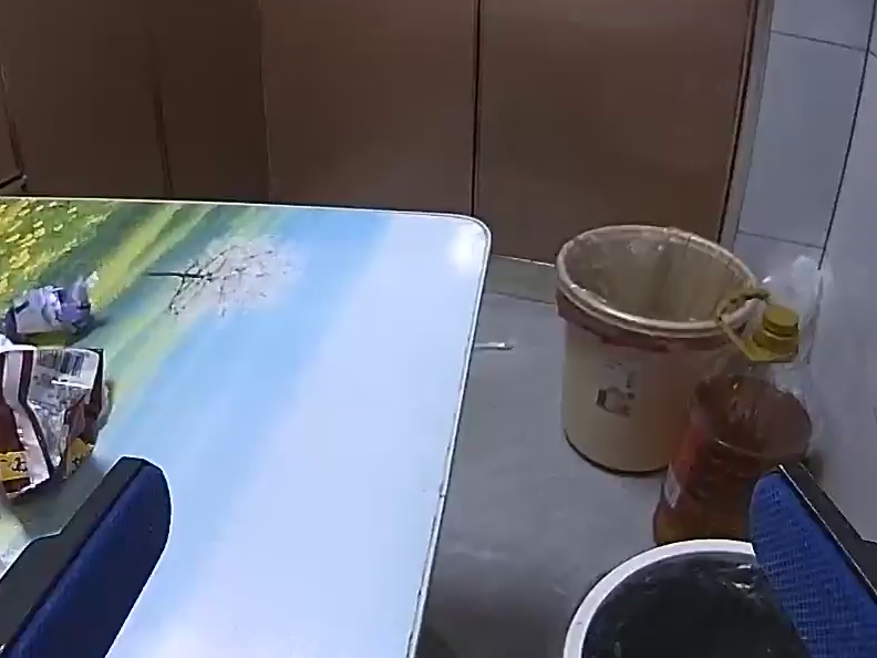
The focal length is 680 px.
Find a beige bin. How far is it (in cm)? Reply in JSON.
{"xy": [638, 290], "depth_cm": 100.2}
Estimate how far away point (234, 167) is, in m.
1.28
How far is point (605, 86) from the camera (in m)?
1.09
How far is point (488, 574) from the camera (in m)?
0.78
